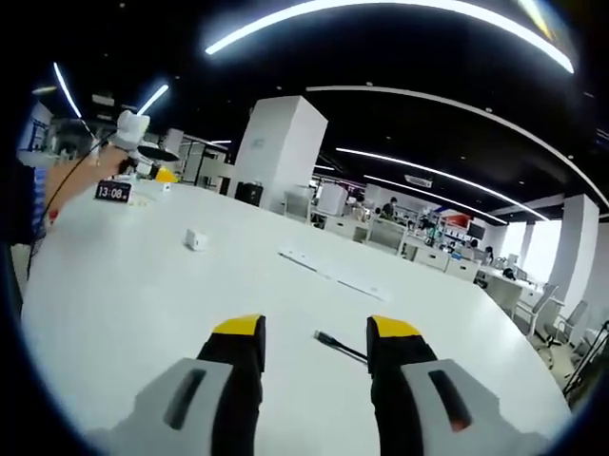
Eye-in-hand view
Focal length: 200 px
Input: Give me the depth of the flat white strip @ (332,270).
Output: 509 millimeters
Input: Who's closer to the camera, the point at (223,286) or the small white charger adapter @ (196,240)?
Output: The point at (223,286)
Input: Give me the range from the camera to the point at (340,301).
Output: 349 millimeters
Input: Is it the case that the point at (349,181) is closer to the camera than the point at (310,388)? Reply YES or NO.
Output: NO
Input: Measure how far the point at (327,119) and the small white charger adapter @ (196,240) are from each other.
Output: 4122 millimeters
Input: How far is the point at (327,119) from me, looking through this camera?
Output: 3711 millimeters
